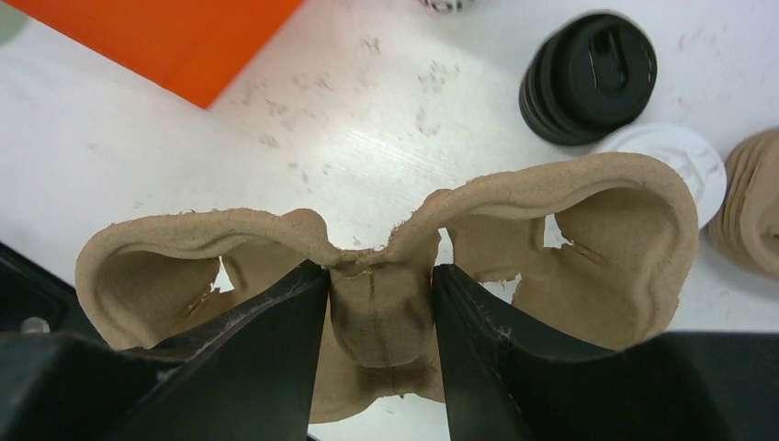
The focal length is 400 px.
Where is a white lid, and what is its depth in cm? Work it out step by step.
Location: (669, 142)
Edge pixels: (622, 128), (723, 198)
Span in the image = √((723 − 622)² + (198 − 128)²) = 123 px
True span ≈ 8.0 cm
Distance from the camera = focal length × true span ÷ span in the image = 400 × 8.0 ÷ 123 = 26.0 cm
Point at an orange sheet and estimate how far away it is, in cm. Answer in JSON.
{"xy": [187, 41], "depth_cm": 32.3}
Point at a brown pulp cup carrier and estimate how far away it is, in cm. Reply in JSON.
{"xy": [599, 287], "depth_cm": 15.0}
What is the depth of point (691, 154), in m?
0.269
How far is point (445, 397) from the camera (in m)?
0.119
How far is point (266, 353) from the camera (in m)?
0.078
